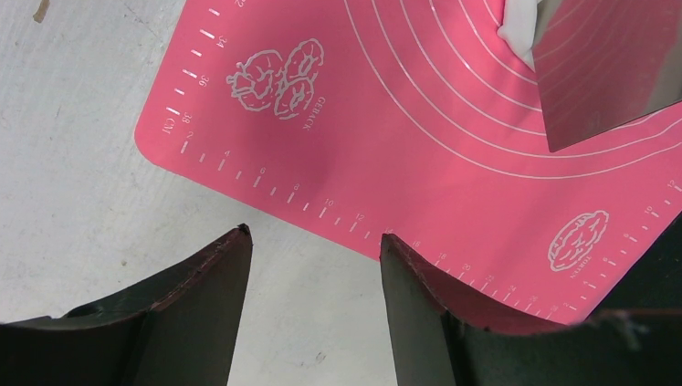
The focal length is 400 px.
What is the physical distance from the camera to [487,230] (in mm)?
233

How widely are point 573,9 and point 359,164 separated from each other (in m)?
0.115

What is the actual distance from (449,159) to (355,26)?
8.3 cm

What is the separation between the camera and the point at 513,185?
0.224 metres

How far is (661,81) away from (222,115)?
0.173m

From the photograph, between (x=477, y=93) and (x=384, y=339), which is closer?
(x=477, y=93)

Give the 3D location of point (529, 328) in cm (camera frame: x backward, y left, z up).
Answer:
(-6.2, -2.9, -2.1)

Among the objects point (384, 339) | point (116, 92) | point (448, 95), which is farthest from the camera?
point (384, 339)

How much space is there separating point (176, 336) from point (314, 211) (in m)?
0.135

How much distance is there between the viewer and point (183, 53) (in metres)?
0.172

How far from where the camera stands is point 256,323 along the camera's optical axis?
0.233 metres

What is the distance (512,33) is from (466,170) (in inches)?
2.76

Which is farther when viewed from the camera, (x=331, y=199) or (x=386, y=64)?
(x=331, y=199)

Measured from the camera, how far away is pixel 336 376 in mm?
259

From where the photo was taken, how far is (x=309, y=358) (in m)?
0.250

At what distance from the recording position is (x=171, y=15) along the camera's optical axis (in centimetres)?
16.6

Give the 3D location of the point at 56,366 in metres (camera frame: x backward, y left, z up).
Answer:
(-0.048, 0.036, -0.022)

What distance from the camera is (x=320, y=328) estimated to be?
242 millimetres

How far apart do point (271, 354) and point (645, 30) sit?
0.791 feet

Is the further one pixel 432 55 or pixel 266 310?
pixel 266 310

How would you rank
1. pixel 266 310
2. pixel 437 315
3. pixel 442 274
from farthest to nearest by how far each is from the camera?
1. pixel 266 310
2. pixel 442 274
3. pixel 437 315

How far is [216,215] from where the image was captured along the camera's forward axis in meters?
0.204

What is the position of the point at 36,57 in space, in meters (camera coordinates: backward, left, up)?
(-0.164, 0.131, 0.058)
